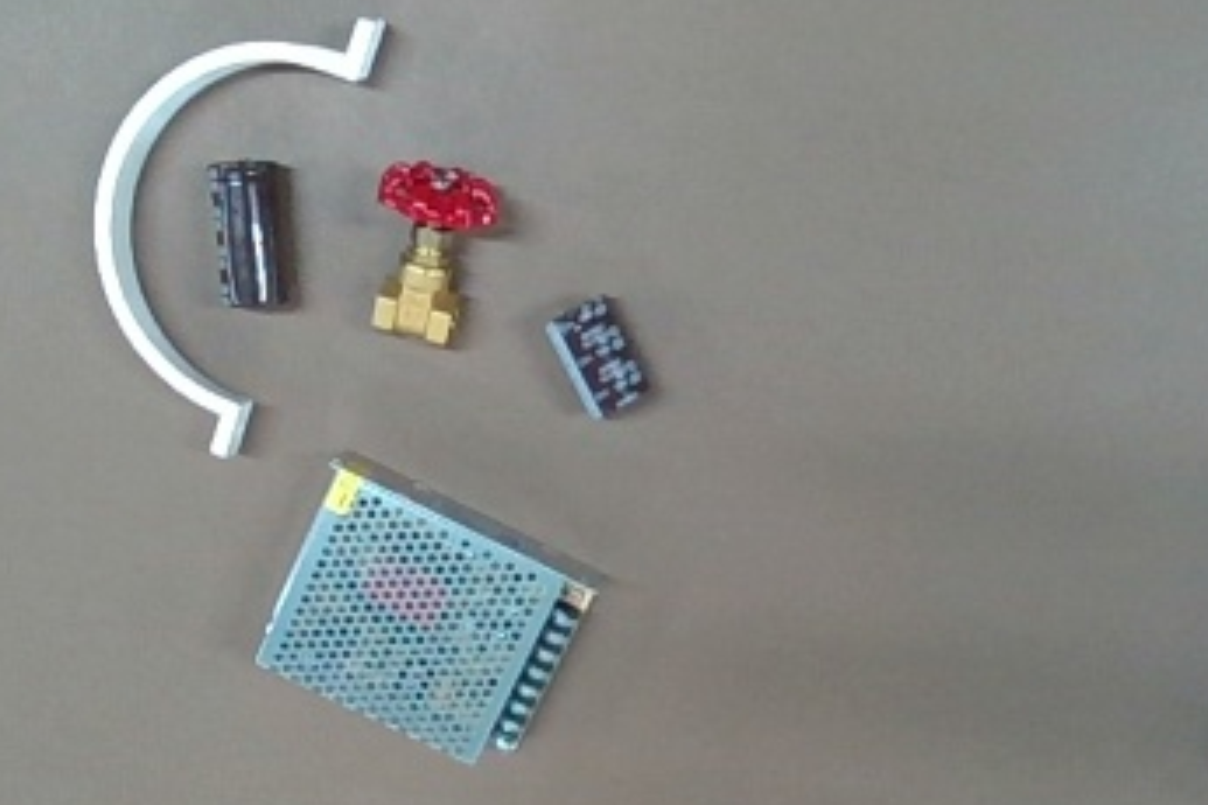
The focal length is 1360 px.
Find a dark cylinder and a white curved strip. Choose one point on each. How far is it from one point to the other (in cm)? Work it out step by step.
Dark cylinder: at (250, 187), depth ≈ 57.6 cm
White curved strip: at (264, 54), depth ≈ 57.0 cm
Offset in the image plane ≈ 5.5 cm
Depth offset = 57.6 − 57.0 = 0.6 cm
Total distance = √(offset in the image plane² + depth offset²) = √(5.5² + 0.6²) = 5.5 cm
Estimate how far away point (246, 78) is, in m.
0.591
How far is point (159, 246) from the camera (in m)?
0.610
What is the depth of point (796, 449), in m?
0.607
